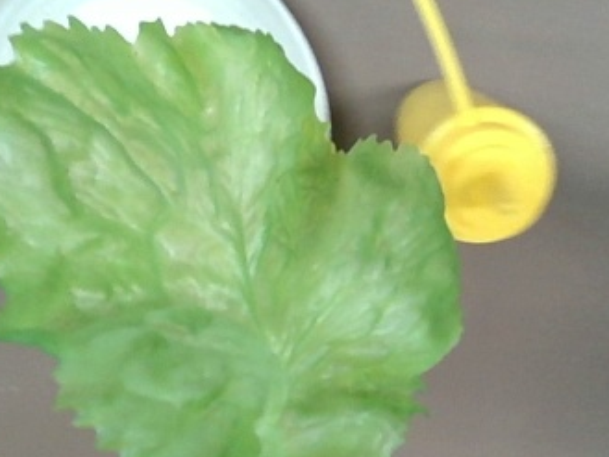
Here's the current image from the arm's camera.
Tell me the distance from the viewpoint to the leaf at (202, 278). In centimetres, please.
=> 13.3 centimetres
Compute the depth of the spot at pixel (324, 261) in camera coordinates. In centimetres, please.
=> 13.6 centimetres
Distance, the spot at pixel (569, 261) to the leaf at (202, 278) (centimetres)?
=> 30.3 centimetres
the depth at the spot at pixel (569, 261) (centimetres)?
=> 38.8 centimetres
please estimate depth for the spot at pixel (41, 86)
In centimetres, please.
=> 13.5 centimetres
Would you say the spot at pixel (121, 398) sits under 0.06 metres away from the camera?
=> no
